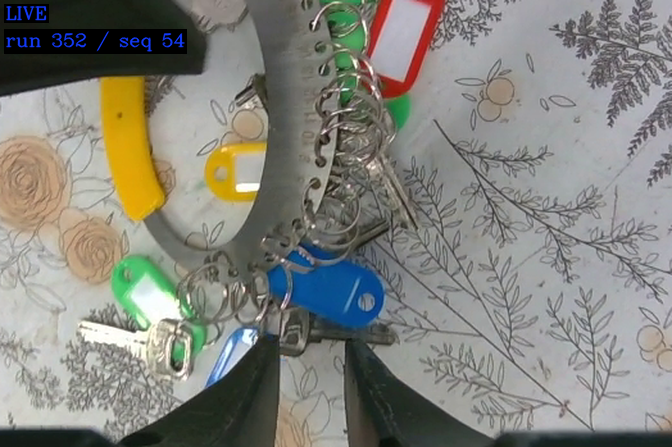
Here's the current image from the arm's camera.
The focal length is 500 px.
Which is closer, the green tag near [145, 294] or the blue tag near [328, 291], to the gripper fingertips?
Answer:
The blue tag
